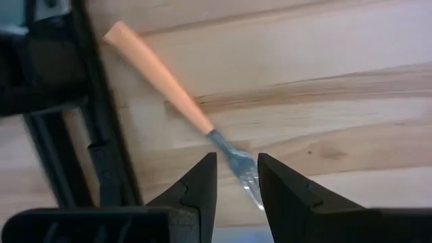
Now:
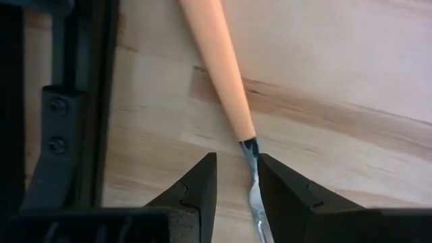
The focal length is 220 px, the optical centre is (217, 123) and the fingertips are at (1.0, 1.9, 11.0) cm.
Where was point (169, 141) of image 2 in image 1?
[167, 151]
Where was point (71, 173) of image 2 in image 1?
[119, 189]
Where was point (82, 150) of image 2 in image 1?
[120, 174]
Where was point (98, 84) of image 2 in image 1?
[115, 134]
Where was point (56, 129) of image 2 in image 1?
[102, 167]
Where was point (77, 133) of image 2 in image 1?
[114, 165]
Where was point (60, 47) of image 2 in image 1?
[89, 122]
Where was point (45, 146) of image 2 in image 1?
[100, 178]
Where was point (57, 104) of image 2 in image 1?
[97, 153]
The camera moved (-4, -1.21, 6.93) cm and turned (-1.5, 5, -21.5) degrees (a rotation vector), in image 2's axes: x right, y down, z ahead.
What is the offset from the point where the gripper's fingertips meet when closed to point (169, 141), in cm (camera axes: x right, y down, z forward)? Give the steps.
Same point in image 1: (167, 151)
Lens distortion: small
With the camera's turn undone = (167, 151) rotated by (1.5, -5, 21.5) degrees = (141, 122)
Disparity in x = 141 - 169 = -28 px
Pixels from centre = 141 - 217 = -76 px
Depth = (focal length * move right - pixels from centre * move ahead) / disparity = (220 * (-4) - (-76) * 6.93) / (-28) = (-880 - (-526.68)) / (-28) = -353.32 / (-28) = 12.6 cm
Right of the camera = (x - centre x) * depth / focal length = (169 - 217) * 12.6 / 220 = -2.7 cm
Down from the camera = (y - centre y) * depth / focal length = (141 - 123) * 12.6 / 220 = 1.0 cm
From the fingertips = (right, down, depth) - fingertips = (-2.7, 1.0, 12.6) - (1.0, 1.9, 11.0) = (-3.7, -0.9, 1.6) cm
Between the fingers? no
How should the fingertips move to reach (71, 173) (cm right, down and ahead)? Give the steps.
Same point in image 1: (119, 189)
Lens distortion: small
With the camera's turn undone = (119, 189) rotated by (1.5, -5, 21.5) degrees = (79, 140)
Disparity in y = 140 - 173 = -33 px
Pixels from centre = 140 - 123 = 17 px
Depth = (focal length * move down - pixels from centre * move ahead) / disparity = (220 * (-1.21) - 17 * 6.93) / (-33) = (-266.2 - 117.81) / (-33) = -384.01 / (-33) = 11.6 cm
Right of the camera ≈ -7.9 cm
Down from the camera ≈ 2.7 cm
From the fingertips = (right, down, depth) - fingertips = (-7.9, 2.7, 11.6) - (1.0, 1.9, 11.0) = (-8.9, 0.8, 0.6) cm
Between the fingers? no
